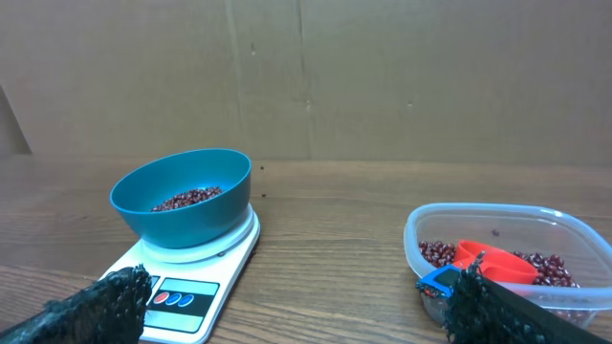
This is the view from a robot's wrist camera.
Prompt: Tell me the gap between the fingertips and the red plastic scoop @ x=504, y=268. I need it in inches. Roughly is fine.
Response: About 10 inches

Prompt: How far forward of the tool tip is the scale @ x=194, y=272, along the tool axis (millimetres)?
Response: About 190 millimetres

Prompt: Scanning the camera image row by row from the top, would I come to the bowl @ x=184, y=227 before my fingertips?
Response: Yes

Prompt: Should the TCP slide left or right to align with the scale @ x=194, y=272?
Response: Left

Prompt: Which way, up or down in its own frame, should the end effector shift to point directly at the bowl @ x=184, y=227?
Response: Down

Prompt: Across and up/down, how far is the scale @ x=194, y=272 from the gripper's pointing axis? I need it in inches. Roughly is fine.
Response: Left 5 inches / down 7 inches

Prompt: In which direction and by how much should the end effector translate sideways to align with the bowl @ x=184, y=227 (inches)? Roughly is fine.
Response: Left 5 inches

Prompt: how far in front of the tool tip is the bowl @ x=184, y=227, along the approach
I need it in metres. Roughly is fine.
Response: About 0.20 metres

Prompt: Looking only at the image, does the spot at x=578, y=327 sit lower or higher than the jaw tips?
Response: Lower

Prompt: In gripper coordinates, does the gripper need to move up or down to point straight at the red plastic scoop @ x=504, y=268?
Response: Down

